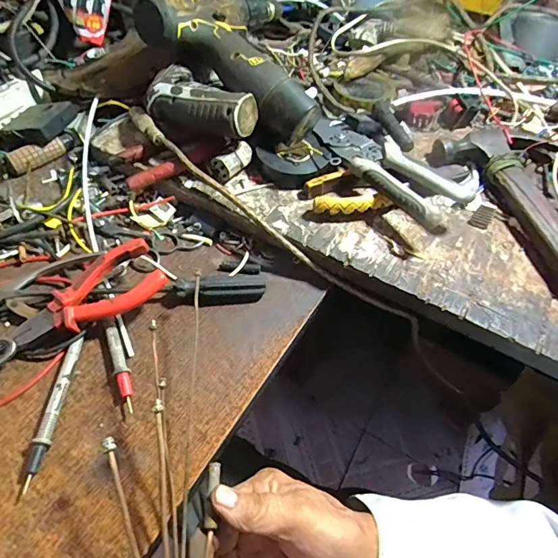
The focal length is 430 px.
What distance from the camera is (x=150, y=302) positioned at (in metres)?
0.376

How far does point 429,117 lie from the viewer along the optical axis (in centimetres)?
49.6

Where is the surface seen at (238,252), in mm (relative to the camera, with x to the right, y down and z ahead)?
(-39, -25, 412)

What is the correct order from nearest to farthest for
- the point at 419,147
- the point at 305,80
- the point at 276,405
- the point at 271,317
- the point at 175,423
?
1. the point at 175,423
2. the point at 271,317
3. the point at 419,147
4. the point at 305,80
5. the point at 276,405

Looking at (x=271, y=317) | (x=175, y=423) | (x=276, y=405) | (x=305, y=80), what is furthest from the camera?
(x=276, y=405)

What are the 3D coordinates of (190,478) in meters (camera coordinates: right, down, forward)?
(-0.060, 0.137, 0.297)

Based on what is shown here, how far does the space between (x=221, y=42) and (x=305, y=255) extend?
22.0 cm

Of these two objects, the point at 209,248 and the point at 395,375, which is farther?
the point at 395,375

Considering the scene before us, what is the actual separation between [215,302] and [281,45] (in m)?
0.404

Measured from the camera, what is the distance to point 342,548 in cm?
28.5

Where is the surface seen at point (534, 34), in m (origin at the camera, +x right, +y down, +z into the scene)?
(0.374, -0.358, 0.636)

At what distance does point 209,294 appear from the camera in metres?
0.369

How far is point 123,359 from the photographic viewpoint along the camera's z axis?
0.334 meters

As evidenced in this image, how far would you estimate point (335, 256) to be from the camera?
379 mm

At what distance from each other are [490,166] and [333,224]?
0.183 metres

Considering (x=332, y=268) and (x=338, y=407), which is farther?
(x=338, y=407)

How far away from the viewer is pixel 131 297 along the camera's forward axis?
0.341 metres

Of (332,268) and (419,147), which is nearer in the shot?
(332,268)

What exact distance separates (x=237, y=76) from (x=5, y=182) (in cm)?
25.8

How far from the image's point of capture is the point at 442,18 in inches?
23.05

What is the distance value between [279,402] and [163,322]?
84.2 centimetres

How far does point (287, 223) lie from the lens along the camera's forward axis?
396 millimetres

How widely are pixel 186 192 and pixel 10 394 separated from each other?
223mm
